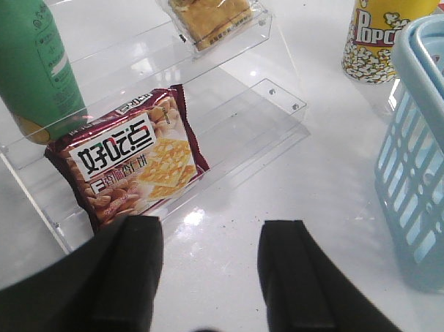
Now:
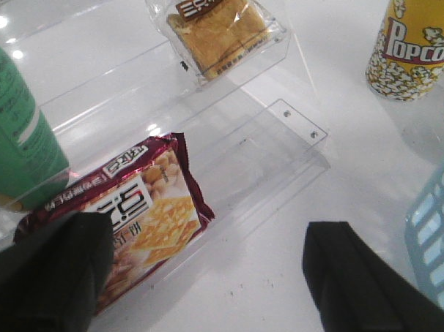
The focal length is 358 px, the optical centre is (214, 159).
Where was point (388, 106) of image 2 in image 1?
[361, 88]
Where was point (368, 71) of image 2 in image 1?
[343, 60]
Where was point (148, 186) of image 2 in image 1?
[153, 124]
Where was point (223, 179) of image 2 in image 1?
[216, 144]
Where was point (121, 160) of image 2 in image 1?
[130, 104]
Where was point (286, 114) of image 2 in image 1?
[271, 92]
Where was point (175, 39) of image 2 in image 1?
[175, 16]
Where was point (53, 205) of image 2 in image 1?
[76, 131]
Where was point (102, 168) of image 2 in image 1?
[115, 110]
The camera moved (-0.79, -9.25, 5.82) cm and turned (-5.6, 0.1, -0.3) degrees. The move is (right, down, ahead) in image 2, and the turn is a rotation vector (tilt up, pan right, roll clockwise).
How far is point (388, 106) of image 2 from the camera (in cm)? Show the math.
In image 1: (361, 88)
Lens distortion: small
Corrected for the turn = (361, 88) rotated by (5.6, -0.1, 0.3) degrees = (364, 52)
Parallax in y = 52 - 106 = -54 px
Pixels from centre = 52 - 159 = -107 px
Depth = (focal length · move down - pixels from centre · move ahead) / parallax = (358 · (-9.25) - (-107) · 5.82) / (-54) = (-3311.5 - (-622.74)) / (-54) = -2688.76 / (-54) = 49.8 cm
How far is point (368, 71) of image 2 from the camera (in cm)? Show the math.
In image 1: (343, 60)
Lens distortion: small
Corrected for the turn = (343, 60) rotated by (5.6, -0.1, 0.3) degrees = (347, 22)
Parallax in y = 22 - 71 = -49 px
Pixels from centre = 22 - 159 = -137 px
Depth = (focal length · move down - pixels from centre · move ahead) / parallax = (358 · (-9.25) - (-137) · 5.82) / (-49) = (-3311.5 - (-797.34)) / (-49) = -2514.16 / (-49) = 51.3 cm
